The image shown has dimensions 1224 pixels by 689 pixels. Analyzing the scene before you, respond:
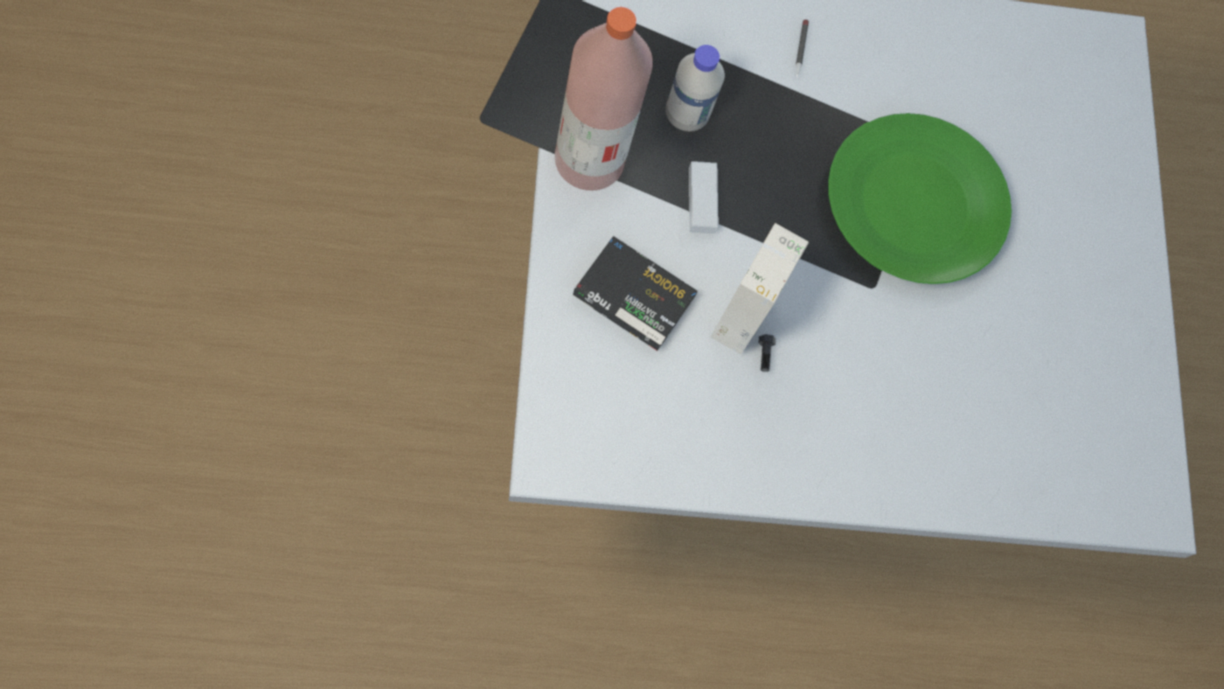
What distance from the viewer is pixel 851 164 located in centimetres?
169.5

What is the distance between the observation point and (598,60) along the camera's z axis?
1412 millimetres

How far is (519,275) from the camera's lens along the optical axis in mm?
2572

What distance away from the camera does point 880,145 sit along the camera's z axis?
1713mm

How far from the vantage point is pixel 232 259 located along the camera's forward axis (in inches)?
98.83

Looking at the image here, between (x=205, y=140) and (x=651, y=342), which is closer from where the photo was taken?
(x=651, y=342)

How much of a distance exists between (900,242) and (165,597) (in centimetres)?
140.6

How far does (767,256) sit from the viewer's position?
1460 mm

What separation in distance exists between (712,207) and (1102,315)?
1.692 ft

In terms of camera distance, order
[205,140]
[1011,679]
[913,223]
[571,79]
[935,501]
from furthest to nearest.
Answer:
[205,140], [1011,679], [913,223], [935,501], [571,79]

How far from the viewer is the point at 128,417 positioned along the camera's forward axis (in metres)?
2.385

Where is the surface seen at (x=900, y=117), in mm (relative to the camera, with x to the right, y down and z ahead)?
(374, -293, 1718)

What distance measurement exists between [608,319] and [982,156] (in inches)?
21.28

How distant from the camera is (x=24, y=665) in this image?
2.223m

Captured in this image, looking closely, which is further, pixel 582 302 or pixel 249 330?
pixel 249 330

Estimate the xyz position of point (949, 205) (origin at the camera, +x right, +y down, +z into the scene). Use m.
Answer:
(0.433, -0.179, 1.704)

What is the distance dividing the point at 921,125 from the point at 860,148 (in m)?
0.090
